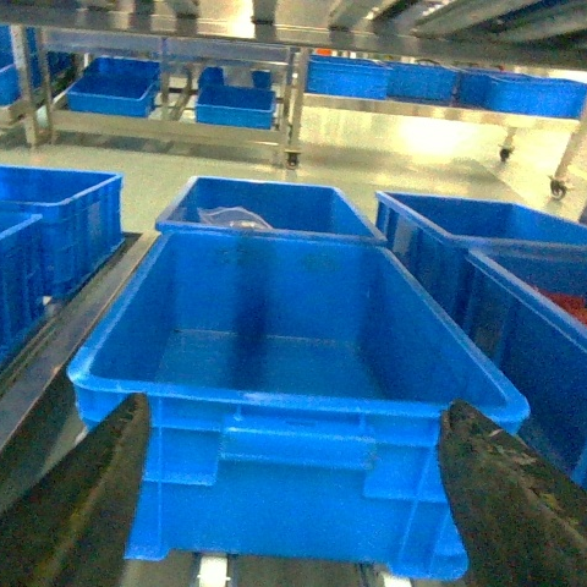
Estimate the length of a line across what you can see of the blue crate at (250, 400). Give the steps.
Physical size ≈ 29.7 cm
Endpoints: (76, 389), (523, 419)
Size in the image = √((523 − 76)² + (419 − 389)²) = 448 px
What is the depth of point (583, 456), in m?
0.456
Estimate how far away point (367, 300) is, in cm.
72.6
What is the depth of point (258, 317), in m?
0.749
